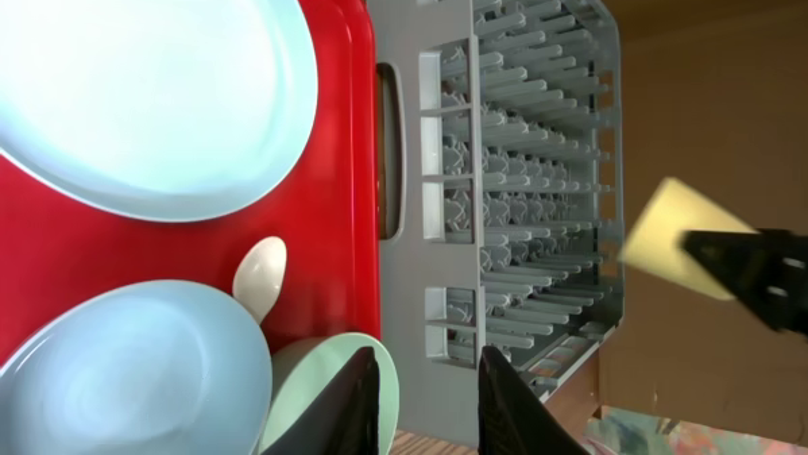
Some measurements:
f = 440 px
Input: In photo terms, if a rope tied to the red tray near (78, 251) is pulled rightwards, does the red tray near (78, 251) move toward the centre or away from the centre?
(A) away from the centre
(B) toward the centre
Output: (B) toward the centre
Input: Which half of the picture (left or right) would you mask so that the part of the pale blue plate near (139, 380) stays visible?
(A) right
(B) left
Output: (A) right
